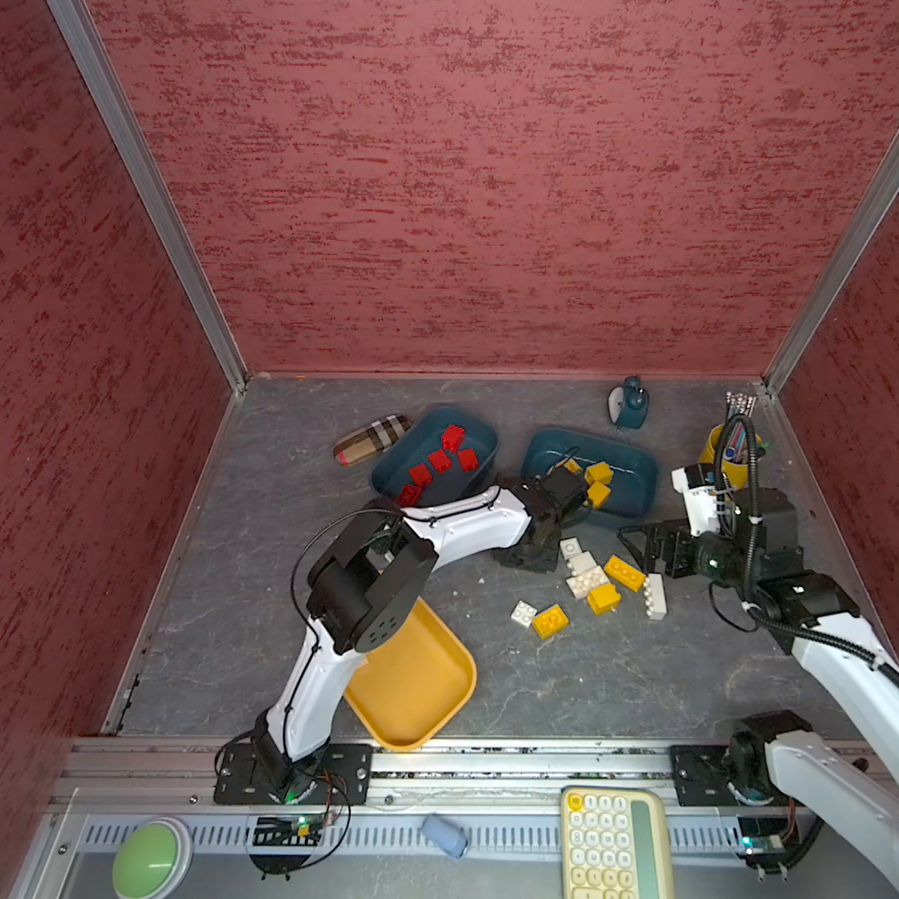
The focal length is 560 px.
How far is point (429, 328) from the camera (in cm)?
118.4
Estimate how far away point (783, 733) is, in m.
0.654
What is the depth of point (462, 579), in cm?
94.2
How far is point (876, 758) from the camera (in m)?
0.487
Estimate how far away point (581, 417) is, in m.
1.183
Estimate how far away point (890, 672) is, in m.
0.496
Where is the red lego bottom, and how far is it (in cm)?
(453, 437), 111.0 cm
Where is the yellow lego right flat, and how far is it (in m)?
(636, 579), 0.941 m
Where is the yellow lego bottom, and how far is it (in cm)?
(548, 622), 88.8 cm
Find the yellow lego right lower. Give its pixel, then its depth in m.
(605, 598), 0.901 m
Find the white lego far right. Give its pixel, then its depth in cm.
(653, 591), 90.5 cm
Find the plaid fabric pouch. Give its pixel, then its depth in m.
(351, 447), 1.091 m
